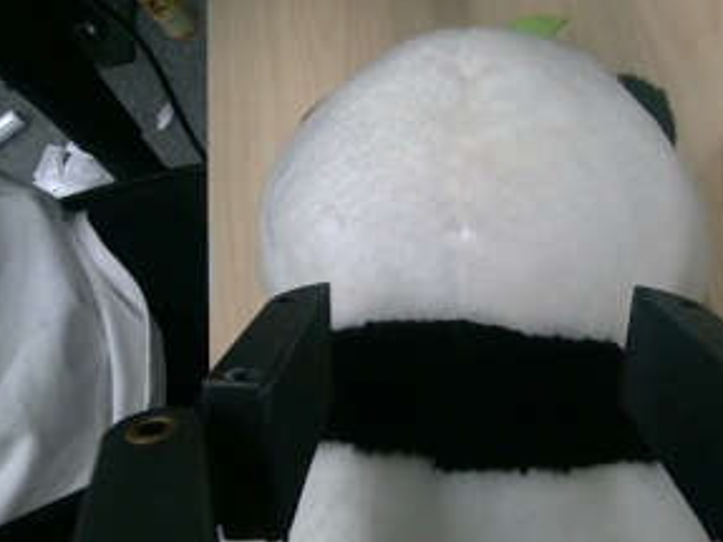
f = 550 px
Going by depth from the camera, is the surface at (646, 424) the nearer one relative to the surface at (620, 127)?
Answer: yep
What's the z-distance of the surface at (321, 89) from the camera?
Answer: 28.7 centimeters
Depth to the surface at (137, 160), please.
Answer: 57.5 centimeters
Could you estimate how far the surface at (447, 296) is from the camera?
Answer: 10.9 centimeters
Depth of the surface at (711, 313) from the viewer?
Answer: 8.1 centimeters
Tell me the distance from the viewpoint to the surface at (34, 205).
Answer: 38.8 centimeters
